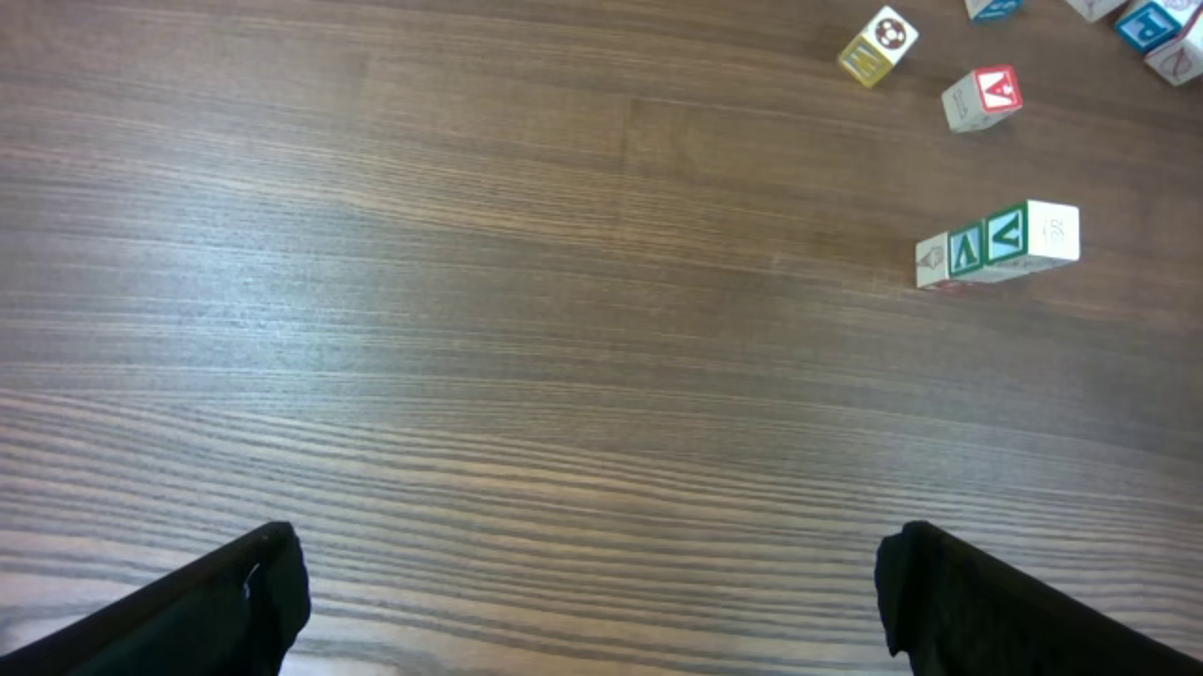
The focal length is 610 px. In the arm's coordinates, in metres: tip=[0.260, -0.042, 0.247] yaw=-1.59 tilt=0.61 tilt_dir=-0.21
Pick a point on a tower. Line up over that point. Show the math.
Tower: at (995, 245)
Spot straight below the gripper: (542, 461)
Gap right in the image ≈ 0.244 m
Gap up in the image ≈ 0.120 m
Image right, in the arm's axes = (cos(yaw), sin(yaw)) = (cos(-1.59), sin(-1.59)) = (-0.019, -1.000)
Image up, in the arm's axes = (-sin(yaw), cos(yaw)) = (1.000, -0.019)
Move = gap right * image right + gap up * image up = 0.244 * (-0.019, -1.000) + 0.120 * (1.000, -0.019) = (0.115, -0.246) m
New position = tip + move = (0.260, -0.042) + (0.115, -0.246) = (0.375, -0.288) m
Distance to move = sqrt(0.115^2 + (-0.246)^2) = 0.272 m
Lined up already (within 0.02 m)? 0.272 >= 0.02, so no
